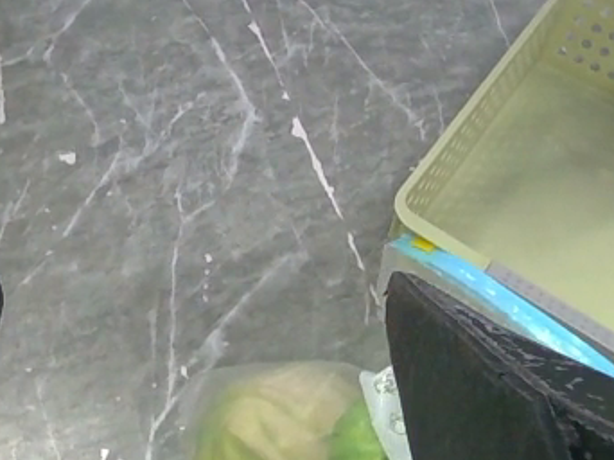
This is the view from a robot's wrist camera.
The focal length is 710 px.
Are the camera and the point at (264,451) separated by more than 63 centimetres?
No.

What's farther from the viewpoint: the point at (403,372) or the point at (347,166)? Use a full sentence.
Comparing the point at (403,372) with the point at (347,166), the object at greater depth is the point at (347,166).

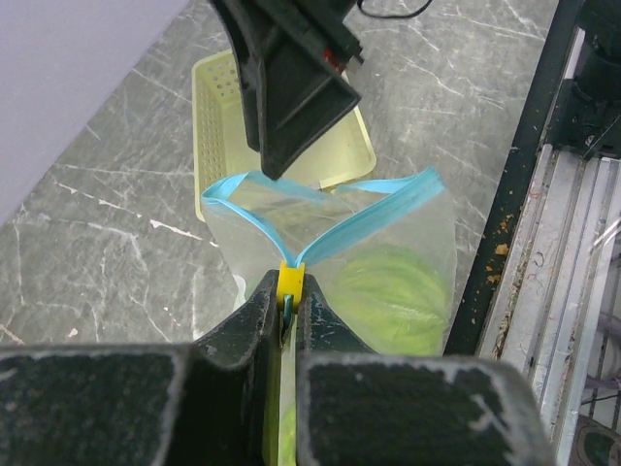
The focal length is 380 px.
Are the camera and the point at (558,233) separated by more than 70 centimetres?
No.

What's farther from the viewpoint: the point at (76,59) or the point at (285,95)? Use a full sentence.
Comparing the point at (76,59) with the point at (285,95), the object at greater depth is the point at (76,59).

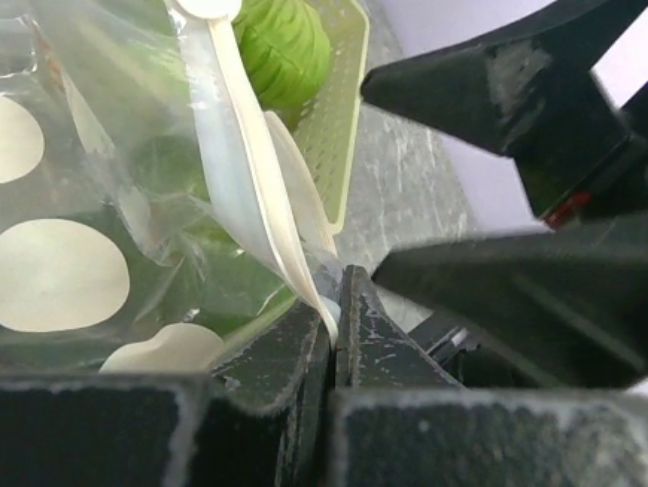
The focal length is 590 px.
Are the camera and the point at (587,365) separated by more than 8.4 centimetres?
Yes.

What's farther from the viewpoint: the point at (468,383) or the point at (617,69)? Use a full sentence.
Comparing the point at (468,383) with the point at (617,69), the object at greater depth is the point at (617,69).

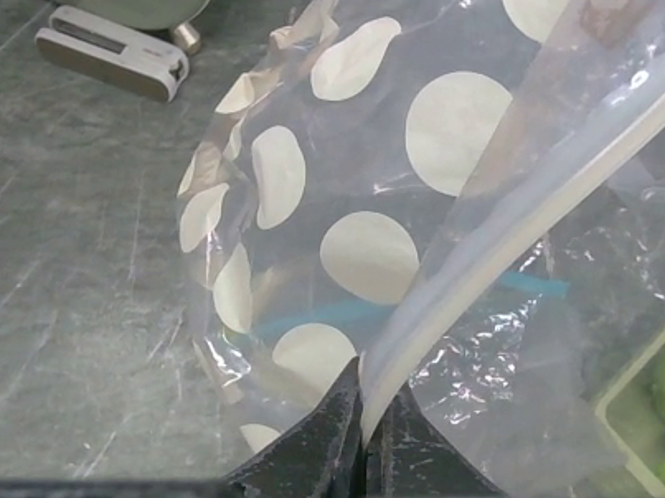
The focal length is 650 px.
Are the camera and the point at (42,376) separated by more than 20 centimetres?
Yes.

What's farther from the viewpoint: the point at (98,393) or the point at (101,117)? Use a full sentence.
Comparing the point at (98,393) with the point at (101,117), the object at greater depth is the point at (101,117).

